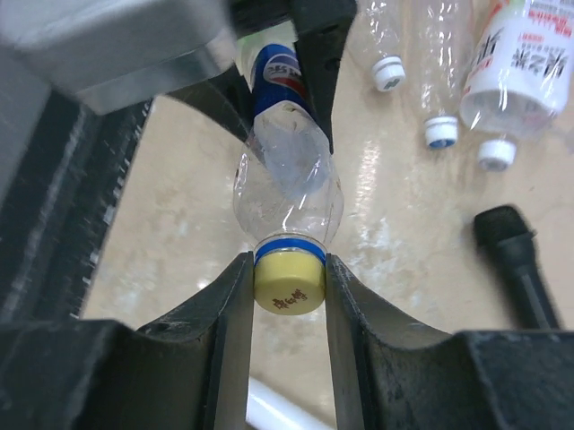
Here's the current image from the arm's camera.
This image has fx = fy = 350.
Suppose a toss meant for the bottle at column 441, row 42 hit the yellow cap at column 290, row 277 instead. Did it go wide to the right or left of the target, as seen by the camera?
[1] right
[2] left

2

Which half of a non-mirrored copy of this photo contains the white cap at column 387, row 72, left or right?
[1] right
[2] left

1

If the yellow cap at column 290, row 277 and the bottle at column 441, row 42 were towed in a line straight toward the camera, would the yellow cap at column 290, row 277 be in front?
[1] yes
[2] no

1

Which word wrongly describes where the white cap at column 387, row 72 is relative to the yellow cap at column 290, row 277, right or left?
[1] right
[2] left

2

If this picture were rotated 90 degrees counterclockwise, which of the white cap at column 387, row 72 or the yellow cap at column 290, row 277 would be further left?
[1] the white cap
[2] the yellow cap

1

